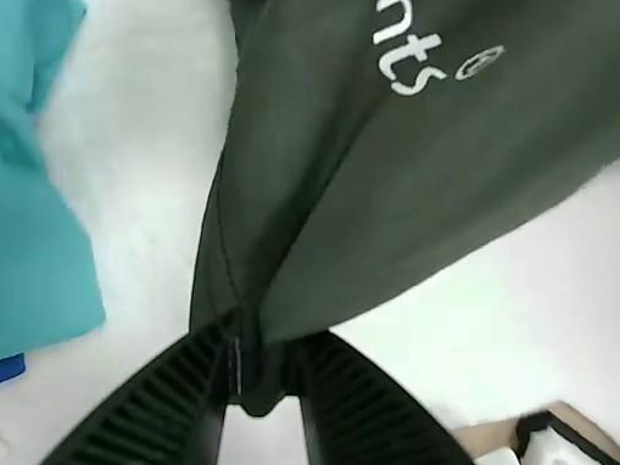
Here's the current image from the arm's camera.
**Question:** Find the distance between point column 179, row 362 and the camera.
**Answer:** 10.8cm

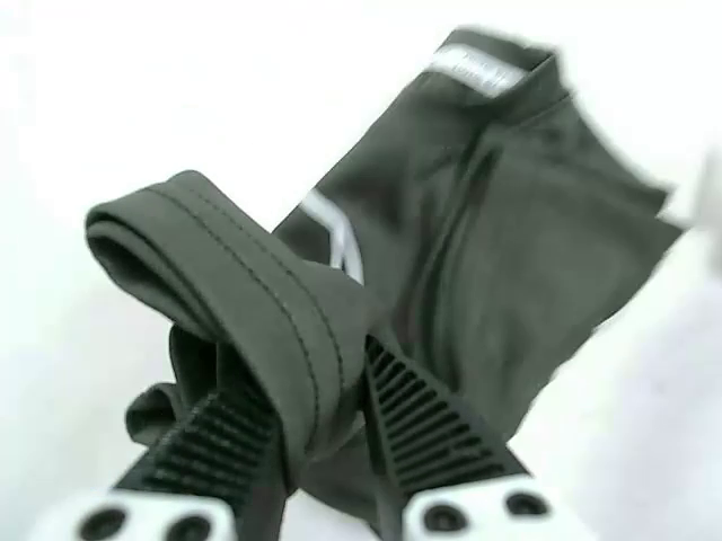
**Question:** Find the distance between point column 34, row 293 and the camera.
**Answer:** 27.5cm

